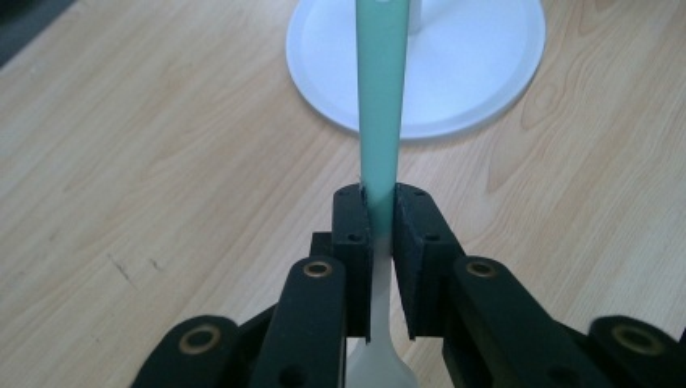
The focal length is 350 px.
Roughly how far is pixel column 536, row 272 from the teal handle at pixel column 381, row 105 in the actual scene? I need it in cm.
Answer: Around 19.0 cm, point to point.
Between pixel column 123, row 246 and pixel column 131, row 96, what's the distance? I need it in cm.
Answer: That's roughly 14.4 cm.
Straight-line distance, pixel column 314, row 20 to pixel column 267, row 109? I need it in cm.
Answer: Around 9.1 cm, point to point.
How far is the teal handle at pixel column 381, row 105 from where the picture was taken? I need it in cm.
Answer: Estimated at 8.3 cm.
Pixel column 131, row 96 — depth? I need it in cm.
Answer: I'd say 32.4 cm.
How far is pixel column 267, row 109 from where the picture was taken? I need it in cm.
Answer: Depth: 29.5 cm.
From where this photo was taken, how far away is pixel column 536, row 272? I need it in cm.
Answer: The depth is 21.9 cm.
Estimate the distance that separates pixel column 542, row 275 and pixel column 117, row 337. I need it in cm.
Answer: roughly 29.2 cm
